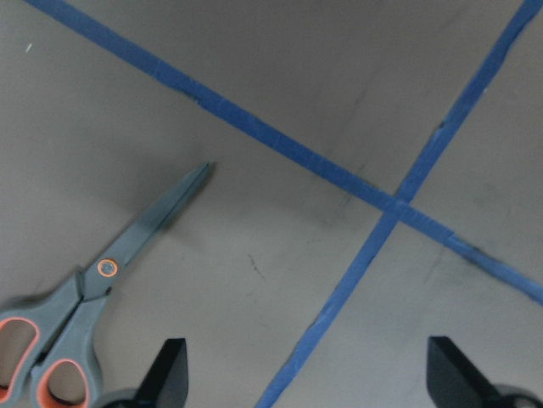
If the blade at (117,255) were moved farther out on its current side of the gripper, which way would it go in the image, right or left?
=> Left.
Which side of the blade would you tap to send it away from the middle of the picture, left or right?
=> Right.
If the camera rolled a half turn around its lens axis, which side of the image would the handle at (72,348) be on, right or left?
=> Right.
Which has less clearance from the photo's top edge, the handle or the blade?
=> The blade.
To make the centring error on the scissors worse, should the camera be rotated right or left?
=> Right.
